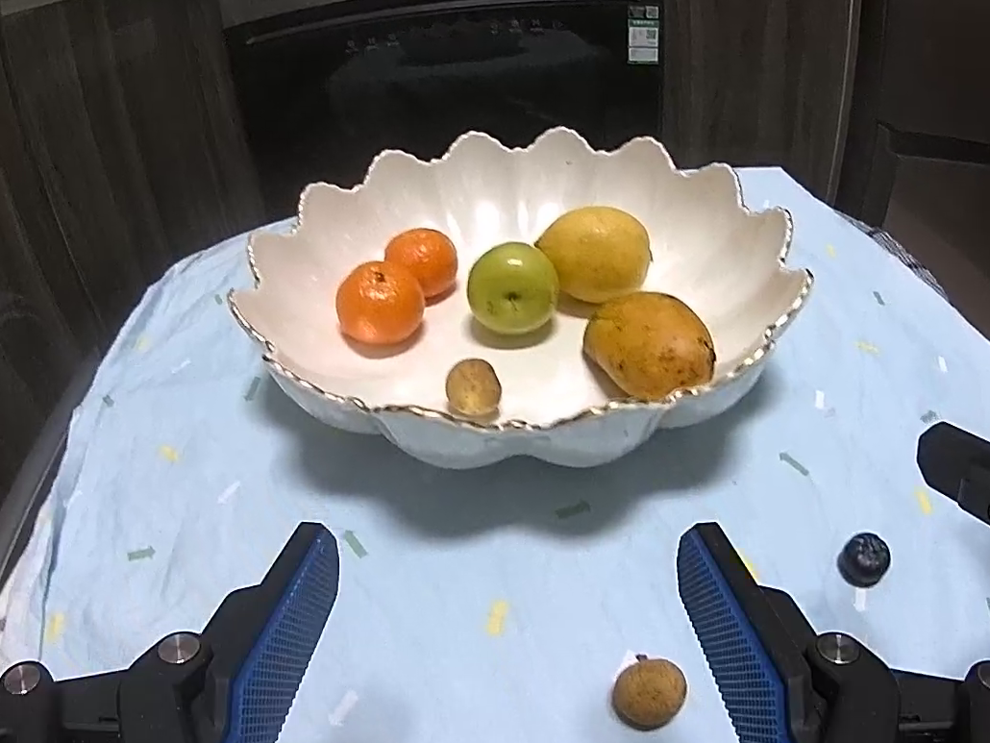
Q: I'd like to know the distance between the green apple at (x=511, y=286) and the white scalloped bowl at (x=719, y=256).
Options: 36.9 cm | 21.5 cm | 12.6 cm
A: 12.6 cm
Q: I need the width of the green apple.
Options: 2.6 cm | 8.0 cm | 4.6 cm
A: 4.6 cm
